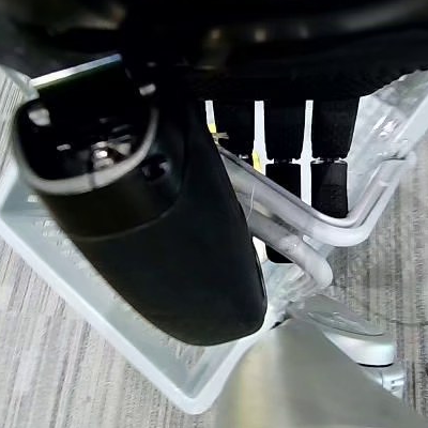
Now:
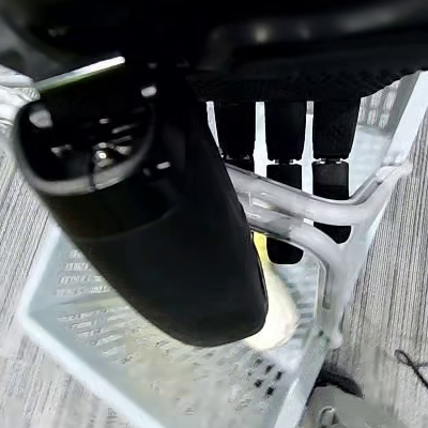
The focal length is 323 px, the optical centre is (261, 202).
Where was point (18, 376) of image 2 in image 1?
[9, 324]
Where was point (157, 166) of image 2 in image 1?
on the gripper
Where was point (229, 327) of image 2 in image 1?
on the gripper
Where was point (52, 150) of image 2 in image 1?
on the gripper
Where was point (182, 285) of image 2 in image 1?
on the gripper
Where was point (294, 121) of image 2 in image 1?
on the gripper
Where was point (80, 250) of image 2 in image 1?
on the gripper
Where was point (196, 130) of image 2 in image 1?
on the gripper
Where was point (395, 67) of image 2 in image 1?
on the gripper
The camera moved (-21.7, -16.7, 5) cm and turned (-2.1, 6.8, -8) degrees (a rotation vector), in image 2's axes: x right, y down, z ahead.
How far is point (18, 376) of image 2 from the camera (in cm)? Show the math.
Same point in image 1: (9, 324)
Lens distortion: small
Corrected for the turn = (9, 324) rotated by (2.1, -6.8, 8) degrees = (-72, 281)
Shift in y = 281 - 376 = -95 px
Pixels from centre = 281 - 202 = 79 px
Depth = (focal length · move down - pixels from centre · move ahead) / shift = (323 · (-16.7) - 79 · 5) / (-95) = (-5394.1 - 395) / (-95) = -5789.1 / (-95) = 60.9 cm
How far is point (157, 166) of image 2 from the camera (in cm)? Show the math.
Same point in image 1: it moves with the camera, so can't triangulate
Estimated depth ≈ 5.4 cm
